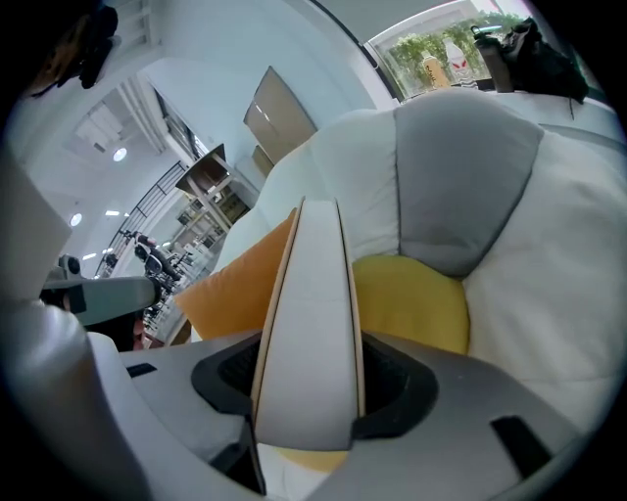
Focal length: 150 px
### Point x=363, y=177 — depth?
26.5 cm, roughly.

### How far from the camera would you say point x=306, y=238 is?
Roughly 12.4 cm.

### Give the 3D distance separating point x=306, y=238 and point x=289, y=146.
About 106.1 cm.

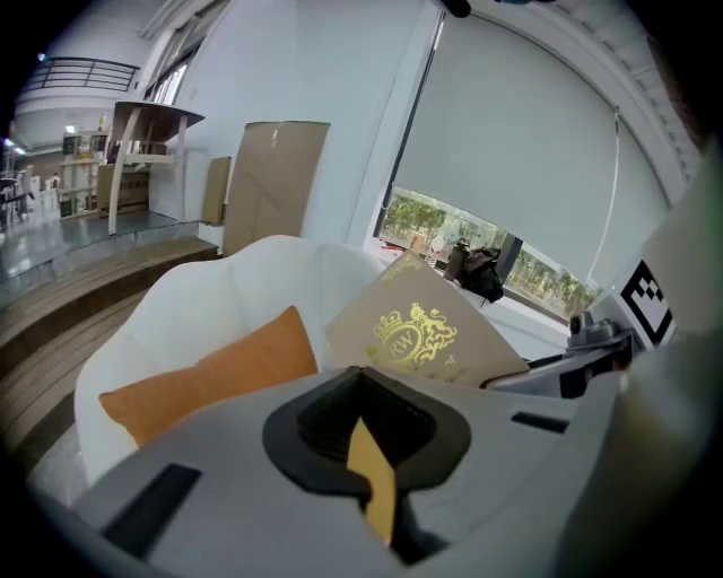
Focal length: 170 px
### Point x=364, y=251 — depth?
54.7 cm, roughly.

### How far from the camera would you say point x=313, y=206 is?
Roughly 82.9 cm.

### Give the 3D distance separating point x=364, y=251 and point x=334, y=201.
About 43.0 cm.

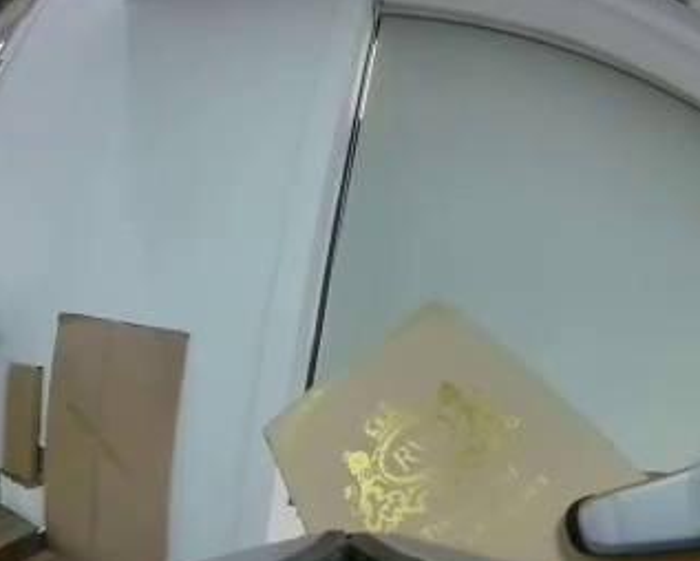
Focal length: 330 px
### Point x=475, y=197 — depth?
121.7 cm, roughly.

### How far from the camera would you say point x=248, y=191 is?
Roughly 107.9 cm.

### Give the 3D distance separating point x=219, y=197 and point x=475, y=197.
About 88.5 cm.

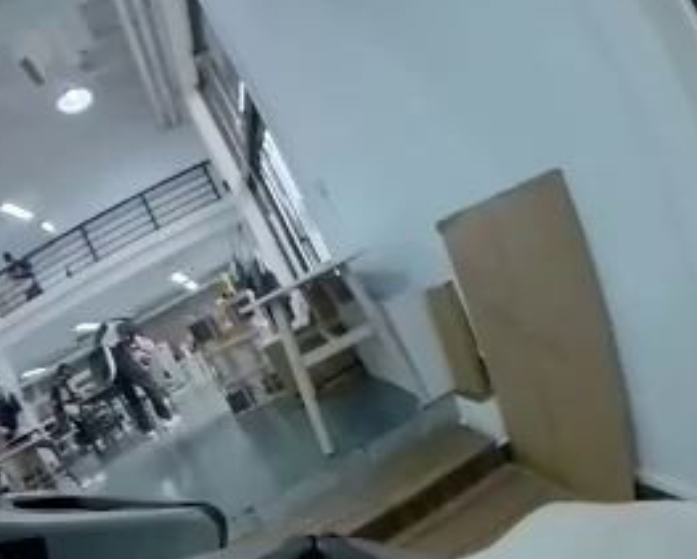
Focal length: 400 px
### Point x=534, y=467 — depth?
131.5 cm, roughly.

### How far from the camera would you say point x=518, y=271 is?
Roughly 114.1 cm.

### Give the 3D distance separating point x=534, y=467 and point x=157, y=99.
About 607.5 cm.

